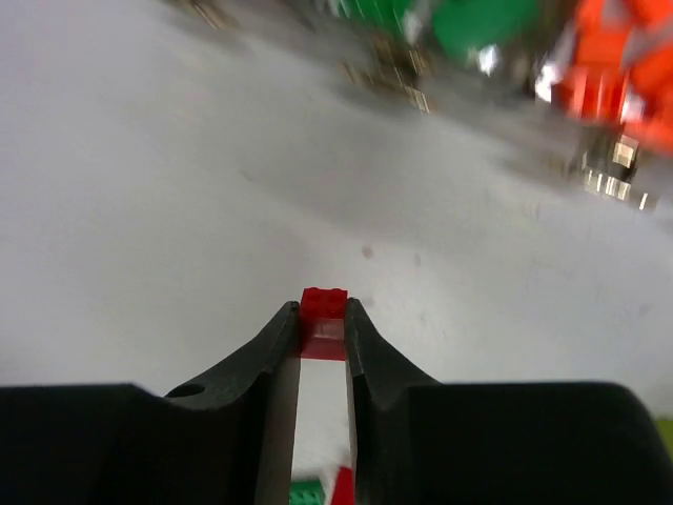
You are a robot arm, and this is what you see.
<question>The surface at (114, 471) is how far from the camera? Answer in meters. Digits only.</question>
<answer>0.031</answer>
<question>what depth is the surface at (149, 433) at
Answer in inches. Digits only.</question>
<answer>1.4</answer>
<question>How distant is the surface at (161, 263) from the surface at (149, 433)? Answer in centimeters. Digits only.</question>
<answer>21.0</answer>
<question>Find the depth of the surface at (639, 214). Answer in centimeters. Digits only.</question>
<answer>17.7</answer>
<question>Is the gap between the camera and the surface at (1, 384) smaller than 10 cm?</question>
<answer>No</answer>
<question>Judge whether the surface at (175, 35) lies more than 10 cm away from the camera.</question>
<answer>Yes</answer>
